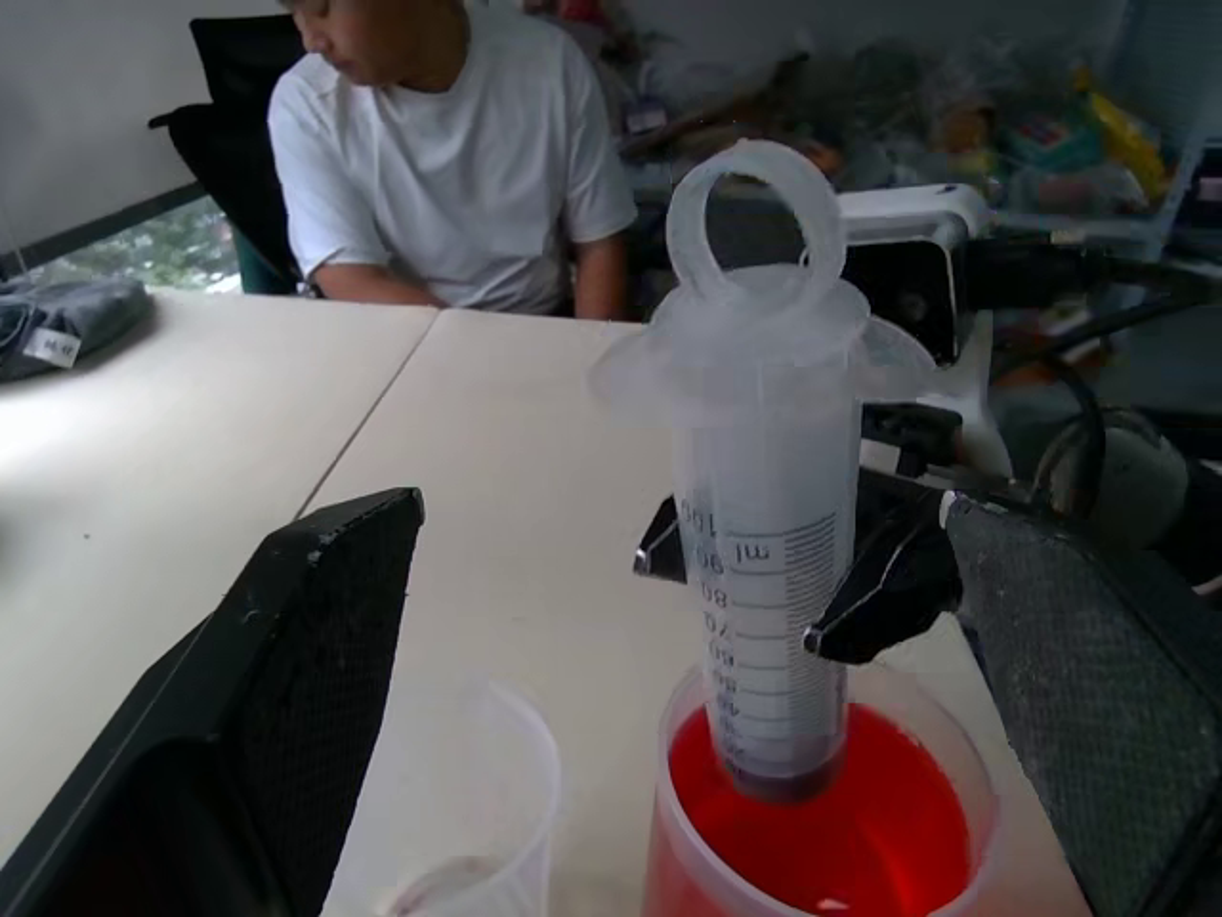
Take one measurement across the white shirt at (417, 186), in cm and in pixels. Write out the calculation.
Physical size ≈ 40.7 cm
Edges: (289, 224), (608, 132)
Size in pixels = √((608 − 289)² + (224 − 132)²) = 332 px
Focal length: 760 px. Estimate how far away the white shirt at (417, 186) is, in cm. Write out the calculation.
Distance from the camera = focal length × physical size ÷ size in pixels = 760 × 40.7 ÷ 332 = 93.2 cm
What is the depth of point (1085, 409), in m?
0.265
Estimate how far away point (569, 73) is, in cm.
89.7
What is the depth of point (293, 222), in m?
0.909
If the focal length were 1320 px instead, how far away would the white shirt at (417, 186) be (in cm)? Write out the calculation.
Distance from the camera = focal length × physical size ÷ size in pixels = 1320 × 40.7 ÷ 332 = 161.8 cm
